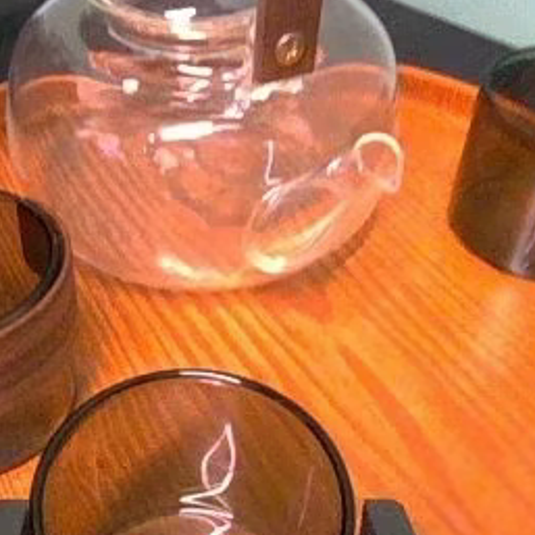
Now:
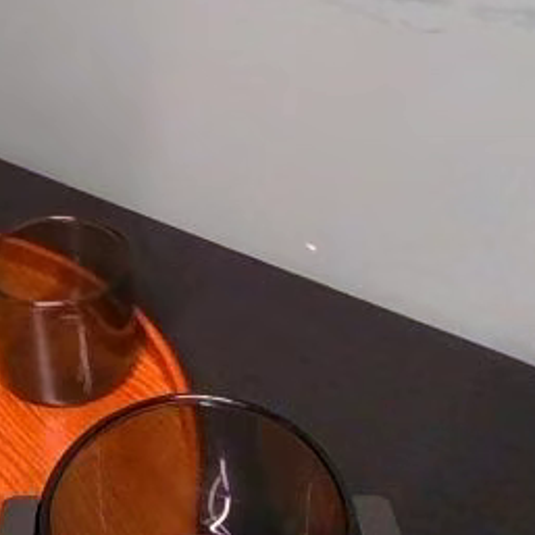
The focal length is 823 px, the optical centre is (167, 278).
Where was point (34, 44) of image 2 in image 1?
out of view
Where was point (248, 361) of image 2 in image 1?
out of view
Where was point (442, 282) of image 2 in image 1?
out of view
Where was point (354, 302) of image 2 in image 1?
out of view
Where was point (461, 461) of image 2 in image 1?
out of view
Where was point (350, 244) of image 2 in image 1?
out of view
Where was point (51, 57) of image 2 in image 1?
out of view
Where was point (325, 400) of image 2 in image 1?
out of view
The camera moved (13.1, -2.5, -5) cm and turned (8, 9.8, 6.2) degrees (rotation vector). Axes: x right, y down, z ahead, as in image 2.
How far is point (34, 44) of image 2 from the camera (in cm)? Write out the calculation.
Match in image 1: out of view, so can't triangulate
Estimated depth ≈ 50.5 cm
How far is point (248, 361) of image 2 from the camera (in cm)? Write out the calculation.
Match in image 1: out of view, so can't triangulate
Estimated depth ≈ 39.0 cm
